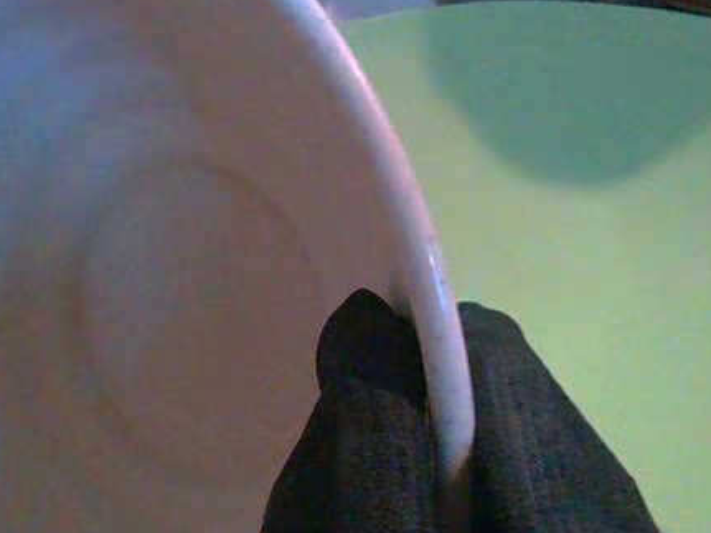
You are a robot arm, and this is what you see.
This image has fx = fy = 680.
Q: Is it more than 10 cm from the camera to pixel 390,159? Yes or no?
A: No.
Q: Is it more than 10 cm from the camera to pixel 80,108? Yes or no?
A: Yes.
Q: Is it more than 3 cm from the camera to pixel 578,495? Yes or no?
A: Yes.
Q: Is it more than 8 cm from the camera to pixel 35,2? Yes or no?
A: Yes.
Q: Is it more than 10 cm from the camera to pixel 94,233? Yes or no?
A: Yes.
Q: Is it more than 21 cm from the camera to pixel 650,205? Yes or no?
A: No.
